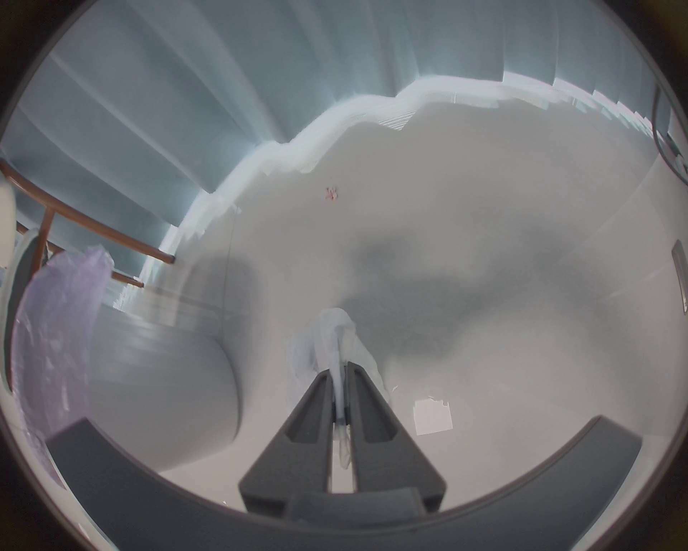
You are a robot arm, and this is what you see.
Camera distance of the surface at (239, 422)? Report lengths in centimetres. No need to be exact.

18cm.

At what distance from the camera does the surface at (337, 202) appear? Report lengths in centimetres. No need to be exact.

24cm.

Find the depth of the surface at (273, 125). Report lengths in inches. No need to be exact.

10in.

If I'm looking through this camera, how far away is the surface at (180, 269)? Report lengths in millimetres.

387mm.

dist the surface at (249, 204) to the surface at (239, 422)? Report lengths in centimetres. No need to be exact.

36cm.

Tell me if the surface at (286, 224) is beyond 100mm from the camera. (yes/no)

Yes.

